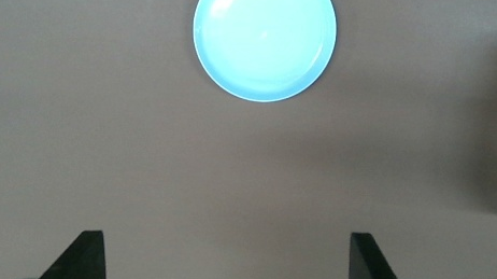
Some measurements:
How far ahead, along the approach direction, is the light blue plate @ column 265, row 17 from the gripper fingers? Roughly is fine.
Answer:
Approximately 40 centimeters.
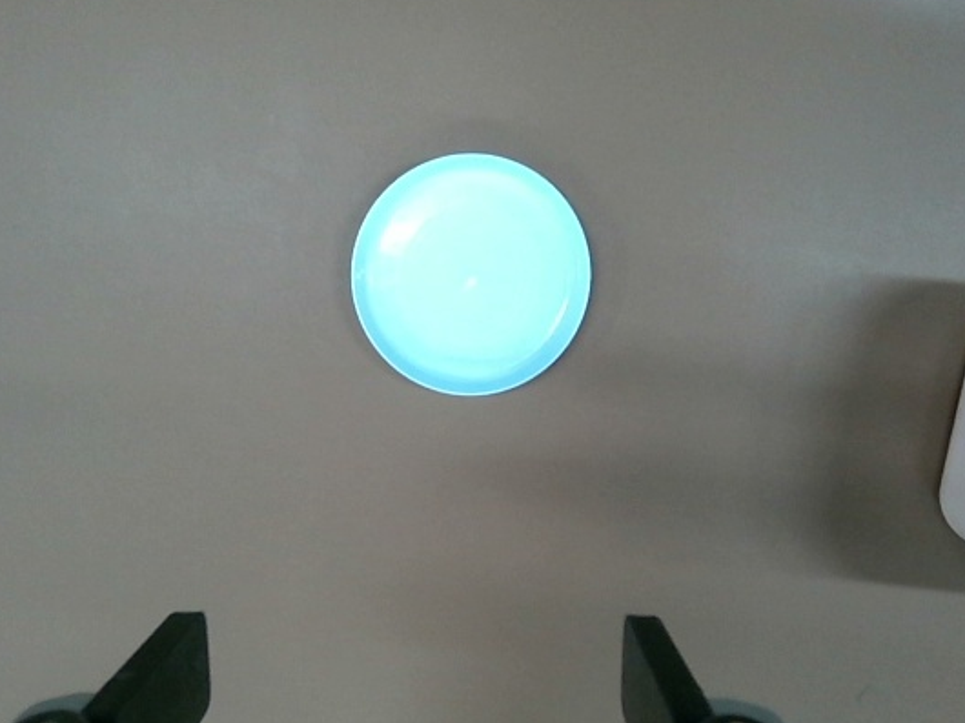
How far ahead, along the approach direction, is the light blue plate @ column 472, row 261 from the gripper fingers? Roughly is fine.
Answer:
Approximately 41 centimeters.
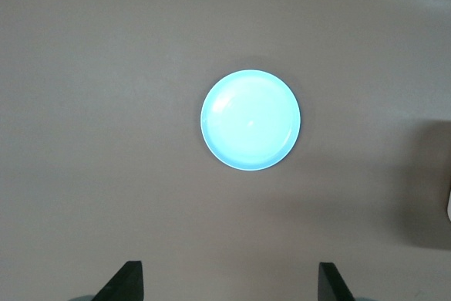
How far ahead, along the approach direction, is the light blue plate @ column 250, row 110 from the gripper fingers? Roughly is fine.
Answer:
Approximately 42 centimeters.
